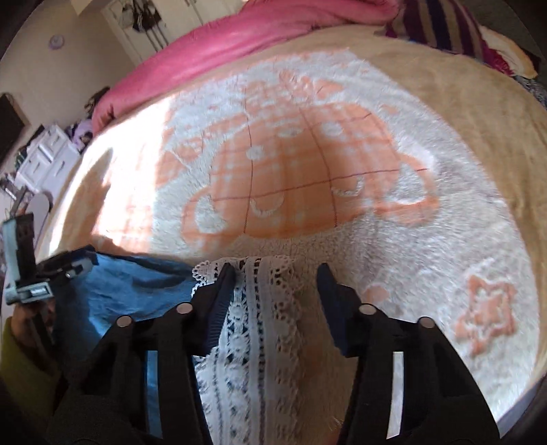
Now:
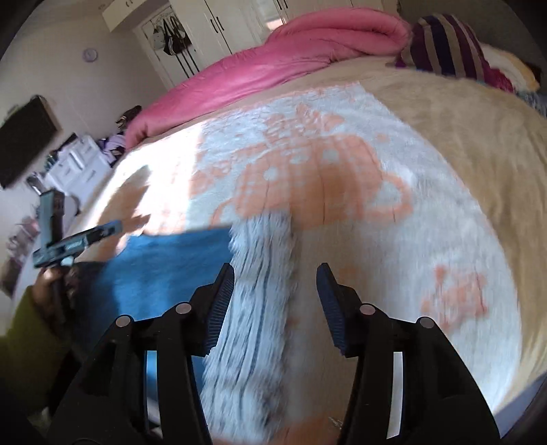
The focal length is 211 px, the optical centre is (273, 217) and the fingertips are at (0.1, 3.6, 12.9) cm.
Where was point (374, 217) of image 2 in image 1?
[399, 212]
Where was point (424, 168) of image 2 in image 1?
[444, 149]
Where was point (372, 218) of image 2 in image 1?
[396, 214]
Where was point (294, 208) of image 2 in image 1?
[291, 199]
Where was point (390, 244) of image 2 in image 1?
[421, 250]
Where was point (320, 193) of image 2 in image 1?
[325, 178]
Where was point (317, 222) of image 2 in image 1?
[327, 218]
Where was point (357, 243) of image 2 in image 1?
[382, 249]
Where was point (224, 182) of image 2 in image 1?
[197, 165]
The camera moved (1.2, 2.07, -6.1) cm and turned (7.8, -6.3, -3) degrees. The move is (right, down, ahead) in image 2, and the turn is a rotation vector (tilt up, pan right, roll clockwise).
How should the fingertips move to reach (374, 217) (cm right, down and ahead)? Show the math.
Match in image 1: (399, 212)
Lens distortion: too large to triangulate
Depth by eye ≈ 19.1 cm
Right of the camera ≈ 9.9 cm
Down from the camera ≈ 0.0 cm
Offset = (right, down, depth) - fingertips = (9.9, 0.0, 19.1) - (0.1, 3.6, 12.9) = (9.8, -3.6, 6.2) cm
Between the fingers? no
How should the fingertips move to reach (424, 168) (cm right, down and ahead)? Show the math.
Match in image 1: (444, 149)
Lens distortion: too large to triangulate
Depth by eye ≈ 20.5 cm
Right of the camera ≈ 18.5 cm
Down from the camera ≈ -6.1 cm
Offset = (right, down, depth) - fingertips = (18.5, -6.1, 20.5) - (0.1, 3.6, 12.9) = (18.4, -9.7, 7.6) cm
Between the fingers? no
